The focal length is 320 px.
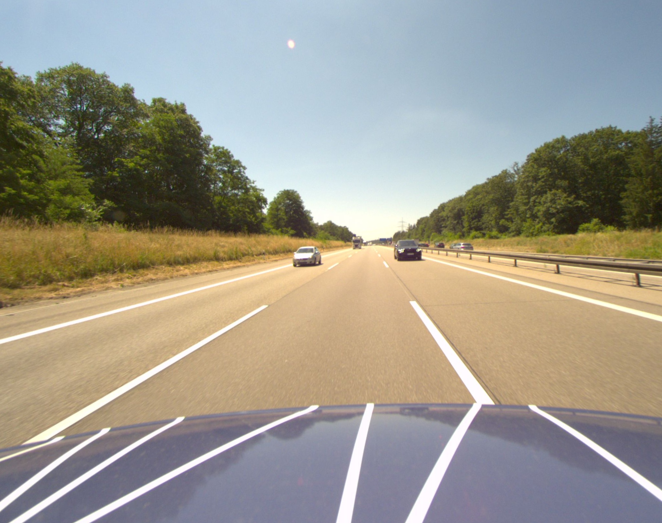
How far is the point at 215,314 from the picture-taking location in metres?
8.56

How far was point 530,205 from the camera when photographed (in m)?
68.7

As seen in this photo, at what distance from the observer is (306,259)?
23.8 meters

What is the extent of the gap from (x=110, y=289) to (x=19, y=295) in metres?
2.97

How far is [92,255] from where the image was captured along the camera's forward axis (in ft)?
52.0

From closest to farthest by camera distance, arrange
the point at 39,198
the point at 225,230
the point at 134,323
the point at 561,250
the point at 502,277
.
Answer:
1. the point at 134,323
2. the point at 502,277
3. the point at 39,198
4. the point at 561,250
5. the point at 225,230

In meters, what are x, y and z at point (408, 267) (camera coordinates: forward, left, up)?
(19.47, -5.03, -0.36)

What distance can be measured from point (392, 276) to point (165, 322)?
948 cm

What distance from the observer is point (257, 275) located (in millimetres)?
18679

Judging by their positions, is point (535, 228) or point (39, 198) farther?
point (535, 228)

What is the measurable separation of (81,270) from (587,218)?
3096 inches

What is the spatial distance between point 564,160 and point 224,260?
71489 mm

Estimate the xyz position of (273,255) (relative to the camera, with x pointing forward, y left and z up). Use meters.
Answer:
(40.17, 6.65, 0.83)

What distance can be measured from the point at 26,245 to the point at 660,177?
228 feet

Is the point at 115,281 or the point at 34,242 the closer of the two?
the point at 34,242

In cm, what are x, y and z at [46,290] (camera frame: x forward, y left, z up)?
(1294, 1009, -100)

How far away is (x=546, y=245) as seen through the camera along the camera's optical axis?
45.1 metres

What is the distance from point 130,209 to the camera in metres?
41.1

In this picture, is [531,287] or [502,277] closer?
[531,287]

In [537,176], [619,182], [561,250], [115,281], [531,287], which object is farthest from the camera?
[537,176]

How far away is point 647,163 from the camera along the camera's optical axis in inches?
1690

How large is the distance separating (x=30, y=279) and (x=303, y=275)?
10.5 metres

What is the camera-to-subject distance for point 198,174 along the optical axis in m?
49.4
